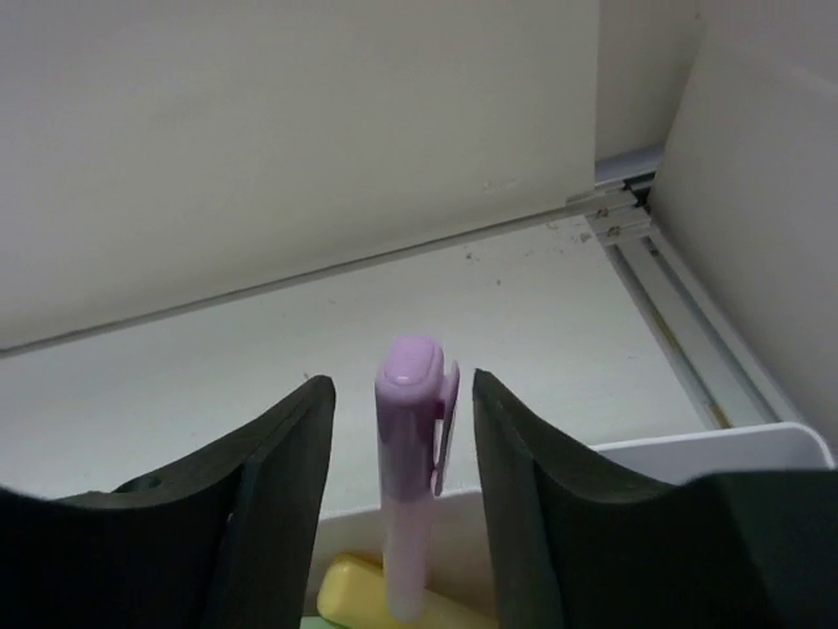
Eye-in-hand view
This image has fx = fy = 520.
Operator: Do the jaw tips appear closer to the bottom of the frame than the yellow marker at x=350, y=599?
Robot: no
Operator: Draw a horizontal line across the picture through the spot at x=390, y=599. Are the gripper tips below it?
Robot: no
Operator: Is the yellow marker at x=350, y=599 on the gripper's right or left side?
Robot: left
